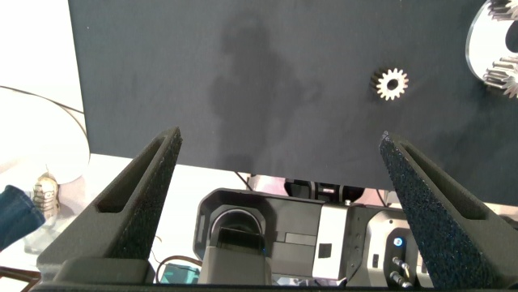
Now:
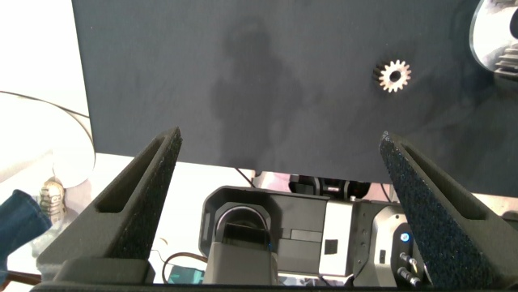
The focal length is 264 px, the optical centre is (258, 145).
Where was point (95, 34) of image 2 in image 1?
[93, 34]
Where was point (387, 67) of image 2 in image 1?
[384, 75]
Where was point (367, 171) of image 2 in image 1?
[363, 176]
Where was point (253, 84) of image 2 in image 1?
[251, 89]
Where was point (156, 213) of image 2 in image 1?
on the gripper
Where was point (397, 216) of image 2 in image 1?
[391, 221]
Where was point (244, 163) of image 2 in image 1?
[240, 166]
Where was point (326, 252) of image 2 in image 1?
[320, 256]
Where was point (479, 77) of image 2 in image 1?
[474, 88]
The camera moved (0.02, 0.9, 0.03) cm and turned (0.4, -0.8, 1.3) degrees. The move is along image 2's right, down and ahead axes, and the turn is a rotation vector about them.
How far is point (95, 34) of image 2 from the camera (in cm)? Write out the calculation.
Same point in image 1: (93, 34)
Lens distortion: small
With the camera's turn undone = (93, 34) rotated by (-0.4, 0.8, -1.3) degrees = (96, 41)
Shift in y = 41 - 34 = 7 px, too small to triangulate
Estimated depth: about 34.5 cm
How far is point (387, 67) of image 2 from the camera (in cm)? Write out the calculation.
Same point in image 1: (384, 75)
Lens distortion: small
With the camera's turn undone = (384, 75) rotated by (-0.4, 0.8, -1.3) degrees = (387, 74)
Shift in y = 74 - 67 = 7 px, too small to triangulate
Estimated depth: about 34.0 cm
